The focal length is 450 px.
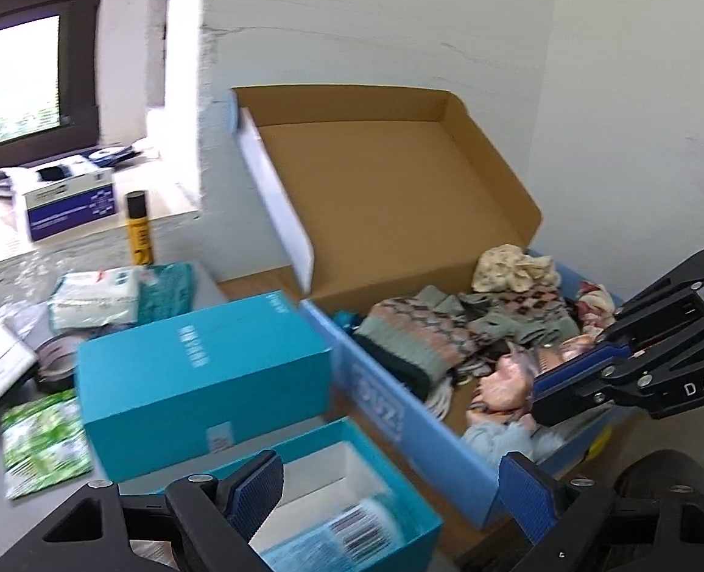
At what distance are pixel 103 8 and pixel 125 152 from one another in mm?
563

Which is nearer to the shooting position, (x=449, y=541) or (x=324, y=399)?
(x=449, y=541)

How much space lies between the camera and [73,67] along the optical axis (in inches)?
39.52

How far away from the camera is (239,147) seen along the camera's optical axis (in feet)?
1.71

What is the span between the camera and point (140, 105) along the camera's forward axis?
1073 mm

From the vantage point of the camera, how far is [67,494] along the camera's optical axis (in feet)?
0.74

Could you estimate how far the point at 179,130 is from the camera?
59.9 cm

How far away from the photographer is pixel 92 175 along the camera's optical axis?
49.4cm

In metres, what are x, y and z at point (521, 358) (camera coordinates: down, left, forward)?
(0.053, -0.128, 0.326)

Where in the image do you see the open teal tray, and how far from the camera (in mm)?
(405, 516), 194 mm

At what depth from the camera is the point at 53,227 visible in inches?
18.54

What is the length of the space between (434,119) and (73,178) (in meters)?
0.50

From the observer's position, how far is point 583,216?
0.71m

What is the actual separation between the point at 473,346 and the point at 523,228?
26.8cm

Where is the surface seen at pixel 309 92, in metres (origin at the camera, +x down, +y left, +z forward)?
(-0.235, 0.054, 0.518)

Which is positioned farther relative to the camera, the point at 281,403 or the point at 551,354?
the point at 551,354

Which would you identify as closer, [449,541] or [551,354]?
[449,541]

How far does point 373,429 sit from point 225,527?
0.908 feet

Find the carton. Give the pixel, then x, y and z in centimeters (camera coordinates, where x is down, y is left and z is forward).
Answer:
(397,215), at (-7.9, -5.0, 50.7)
